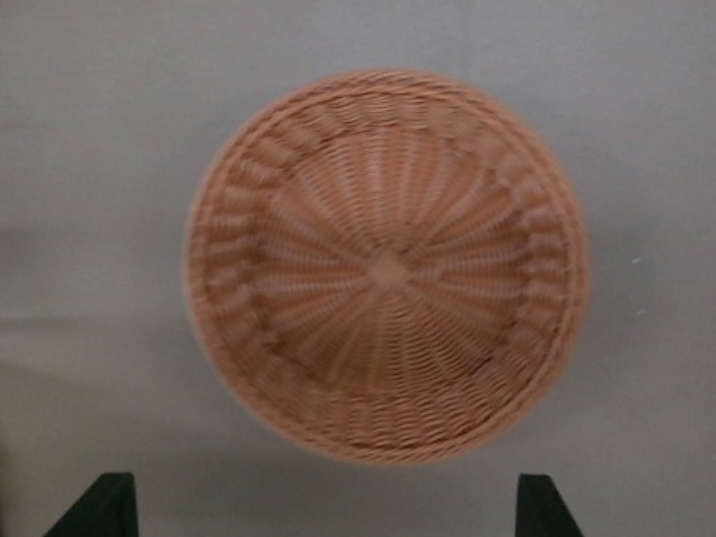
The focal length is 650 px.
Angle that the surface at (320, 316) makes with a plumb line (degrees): 87°
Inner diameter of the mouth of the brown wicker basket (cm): 27.3 cm
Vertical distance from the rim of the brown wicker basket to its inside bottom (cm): 4.7 cm
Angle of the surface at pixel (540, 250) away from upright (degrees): 35°
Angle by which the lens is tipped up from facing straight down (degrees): 14°
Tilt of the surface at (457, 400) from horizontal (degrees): 58°
